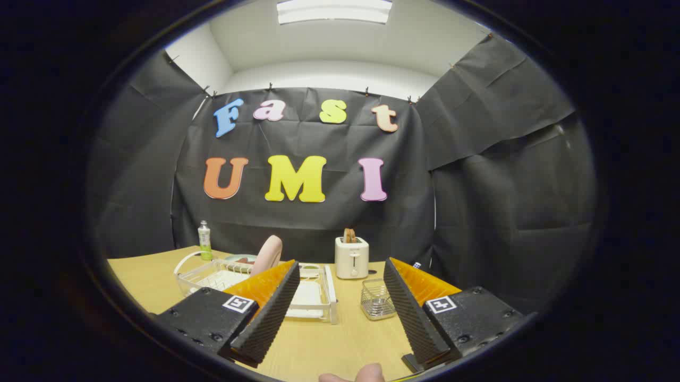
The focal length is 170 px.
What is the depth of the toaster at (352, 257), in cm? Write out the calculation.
Physical size ≈ 12.5 cm
Opposite edges: (334, 257), (368, 257)
Apparent size = 368 - 334 = 34 px
Depth = focal length · physical size / apparent size = 170 · 12.5 / 34 = 62.5 cm
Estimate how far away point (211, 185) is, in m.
0.82
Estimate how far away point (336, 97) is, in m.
1.15
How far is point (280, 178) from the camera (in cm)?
95.2
